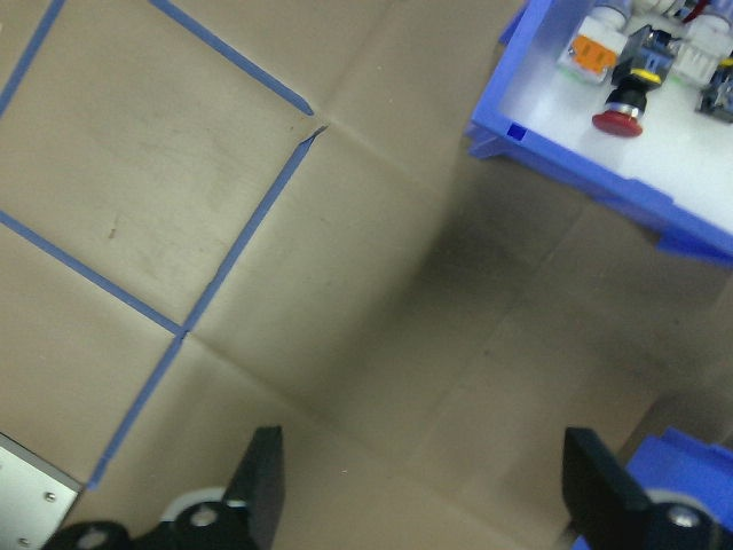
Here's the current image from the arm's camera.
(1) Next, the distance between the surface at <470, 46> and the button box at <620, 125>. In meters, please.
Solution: 0.140
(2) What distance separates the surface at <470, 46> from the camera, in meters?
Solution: 0.450
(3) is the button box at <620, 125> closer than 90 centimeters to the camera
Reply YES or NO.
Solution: YES
